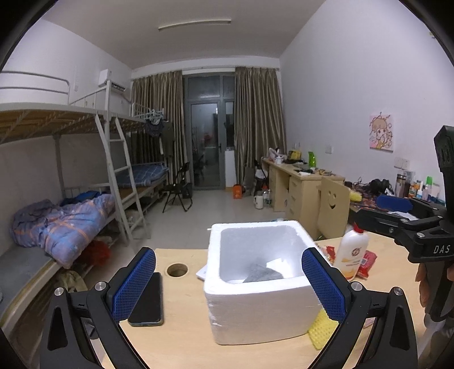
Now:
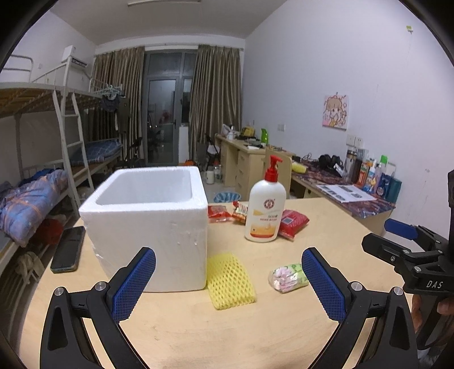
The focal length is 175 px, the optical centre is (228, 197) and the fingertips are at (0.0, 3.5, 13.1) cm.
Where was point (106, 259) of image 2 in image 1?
[224, 326]
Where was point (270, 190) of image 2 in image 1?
[358, 240]
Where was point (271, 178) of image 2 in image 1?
[360, 229]
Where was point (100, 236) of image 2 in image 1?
[227, 312]
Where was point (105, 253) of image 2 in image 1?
[226, 323]
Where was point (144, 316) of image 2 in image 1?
[252, 365]
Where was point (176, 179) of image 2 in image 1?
[279, 236]
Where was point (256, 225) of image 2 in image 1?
[342, 270]
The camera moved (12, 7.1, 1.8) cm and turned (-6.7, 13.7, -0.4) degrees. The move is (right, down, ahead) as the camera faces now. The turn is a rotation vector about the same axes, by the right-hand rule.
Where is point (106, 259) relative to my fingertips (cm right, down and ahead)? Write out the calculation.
Same point in image 1: (224, 326)
Lens distortion: too large to triangulate
Estimated depth ≈ 19.7 cm
Right of the camera ≈ -17.7 cm
Down from the camera ≈ 8.9 cm
Offset = (right, down, depth) − fingertips = (-17.7, 8.9, 19.7) − (0.0, 3.5, 13.1) = (-17.7, 5.4, 6.6) cm
Would closing now pinch that exact spot? no
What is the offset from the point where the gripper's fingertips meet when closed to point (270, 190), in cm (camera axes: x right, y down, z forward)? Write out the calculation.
Same point in image 1: (358, 240)
Lens distortion: too large to triangulate
Estimated depth ≈ 34.7 cm
Right of the camera ≈ 8.5 cm
Down from the camera ≈ -1.4 cm
Offset = (right, down, depth) − fingertips = (8.5, -1.4, 34.7) − (0.0, 3.5, 13.1) = (8.5, -4.9, 21.6) cm
Would closing now pinch that exact spot? no
